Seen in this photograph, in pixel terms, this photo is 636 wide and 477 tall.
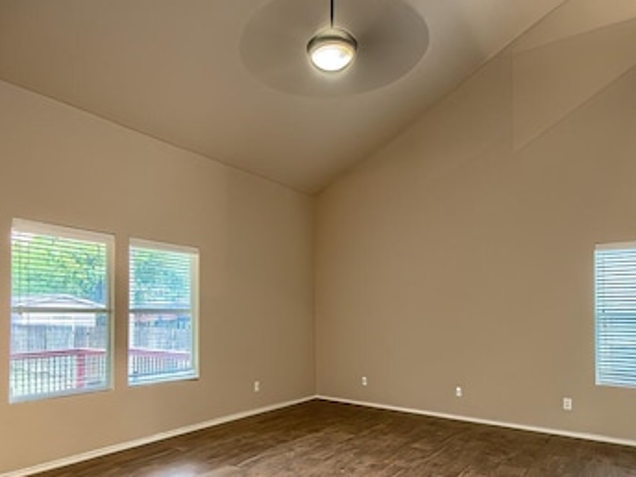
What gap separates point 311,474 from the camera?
3492mm

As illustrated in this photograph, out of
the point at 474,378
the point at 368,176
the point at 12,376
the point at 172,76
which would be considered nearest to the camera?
the point at 12,376

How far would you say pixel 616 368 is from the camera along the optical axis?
15.2 feet

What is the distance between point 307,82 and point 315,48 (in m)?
1.08

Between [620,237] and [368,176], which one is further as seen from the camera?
[368,176]

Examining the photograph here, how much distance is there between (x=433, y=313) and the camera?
567 centimetres

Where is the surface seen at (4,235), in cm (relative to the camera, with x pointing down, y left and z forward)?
(0, 240, 343)

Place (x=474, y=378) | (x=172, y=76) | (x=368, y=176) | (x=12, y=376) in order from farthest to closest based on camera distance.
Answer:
1. (x=368, y=176)
2. (x=474, y=378)
3. (x=172, y=76)
4. (x=12, y=376)

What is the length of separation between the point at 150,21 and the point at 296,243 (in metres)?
3.49

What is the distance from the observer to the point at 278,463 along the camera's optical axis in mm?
3732

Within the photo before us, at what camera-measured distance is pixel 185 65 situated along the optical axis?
13.2 feet

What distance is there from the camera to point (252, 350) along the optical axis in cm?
557

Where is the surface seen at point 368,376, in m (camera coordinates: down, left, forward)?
(1.89, -0.67, 6.10)

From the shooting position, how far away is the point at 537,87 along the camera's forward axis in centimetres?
535

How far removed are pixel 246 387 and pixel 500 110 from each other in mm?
4331

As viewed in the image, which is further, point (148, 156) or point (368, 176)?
point (368, 176)

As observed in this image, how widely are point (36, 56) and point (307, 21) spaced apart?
212cm

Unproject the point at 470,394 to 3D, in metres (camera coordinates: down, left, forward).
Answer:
(1.85, -1.76, 5.29)

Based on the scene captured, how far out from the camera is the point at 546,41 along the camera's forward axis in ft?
17.6

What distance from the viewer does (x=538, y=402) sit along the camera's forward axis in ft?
16.0

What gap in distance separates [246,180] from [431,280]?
2.58 metres

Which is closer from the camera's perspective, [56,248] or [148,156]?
[56,248]

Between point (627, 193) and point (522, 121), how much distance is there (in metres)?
1.30
